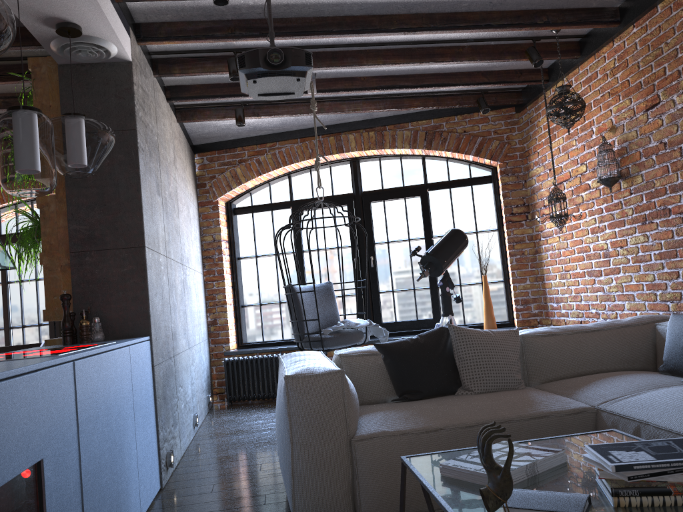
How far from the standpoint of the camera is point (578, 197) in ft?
15.7

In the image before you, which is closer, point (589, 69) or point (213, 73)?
point (213, 73)

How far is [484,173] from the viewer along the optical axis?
4279 centimetres

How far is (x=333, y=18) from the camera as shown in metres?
3.74

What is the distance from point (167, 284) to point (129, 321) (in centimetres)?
69

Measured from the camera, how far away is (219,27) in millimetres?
3644

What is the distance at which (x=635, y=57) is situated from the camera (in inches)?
154

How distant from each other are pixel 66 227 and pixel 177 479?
1.59 meters

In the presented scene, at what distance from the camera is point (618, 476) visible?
1.37 metres

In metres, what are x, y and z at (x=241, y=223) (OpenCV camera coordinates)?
(-7.39, -2.68, 43.86)

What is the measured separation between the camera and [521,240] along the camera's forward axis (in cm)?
566

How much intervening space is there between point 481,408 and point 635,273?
6.84 ft

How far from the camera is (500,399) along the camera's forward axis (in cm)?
283

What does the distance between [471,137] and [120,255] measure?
371 centimetres

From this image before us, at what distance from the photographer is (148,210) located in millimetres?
3496

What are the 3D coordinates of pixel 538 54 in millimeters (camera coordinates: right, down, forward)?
(1435, -1497, 4308)

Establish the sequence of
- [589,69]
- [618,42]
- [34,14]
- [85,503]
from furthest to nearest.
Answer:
1. [589,69]
2. [618,42]
3. [34,14]
4. [85,503]

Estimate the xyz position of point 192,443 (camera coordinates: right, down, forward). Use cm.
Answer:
(-109, 134, 432)

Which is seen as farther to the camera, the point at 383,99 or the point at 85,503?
the point at 383,99

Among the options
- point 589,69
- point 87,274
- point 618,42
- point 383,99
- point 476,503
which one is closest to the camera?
point 476,503

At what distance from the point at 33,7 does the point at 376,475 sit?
2606 mm

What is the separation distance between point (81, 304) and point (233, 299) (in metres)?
3.15

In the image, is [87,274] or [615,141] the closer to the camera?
[87,274]
